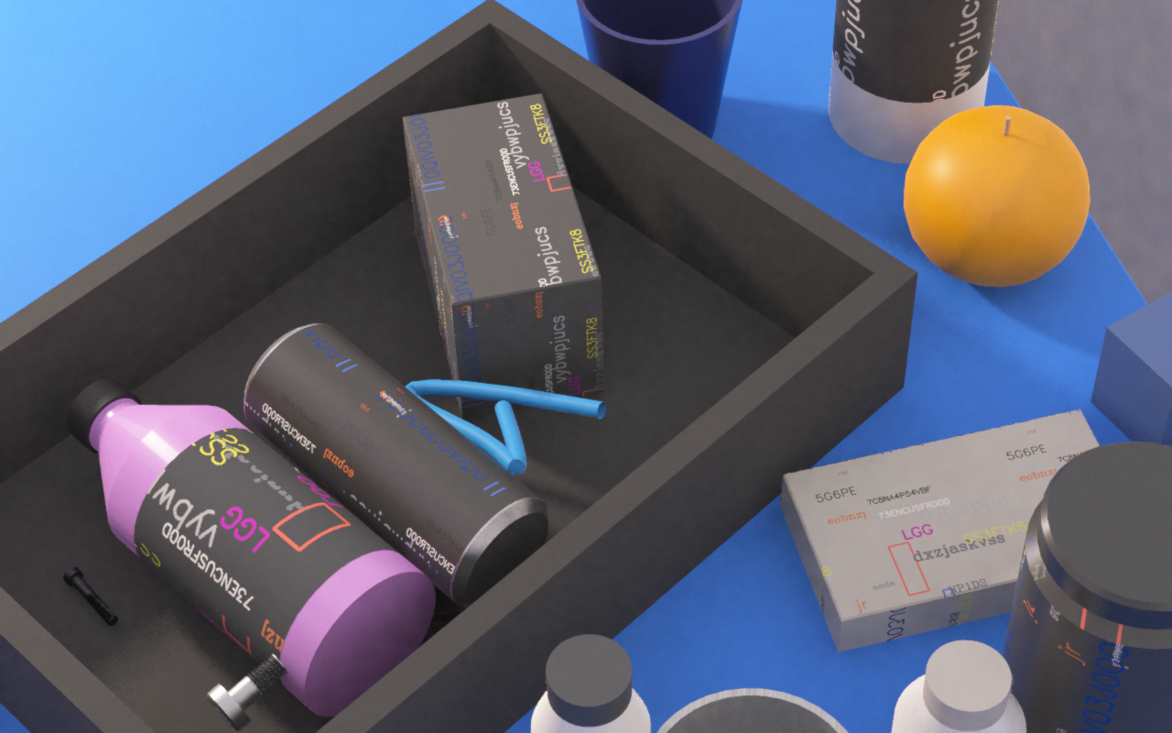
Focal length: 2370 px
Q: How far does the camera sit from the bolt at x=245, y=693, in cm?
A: 90.1 cm
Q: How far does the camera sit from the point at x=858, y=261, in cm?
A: 100.7 cm
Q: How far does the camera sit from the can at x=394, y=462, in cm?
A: 93.5 cm
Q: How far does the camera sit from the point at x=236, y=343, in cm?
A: 108.1 cm
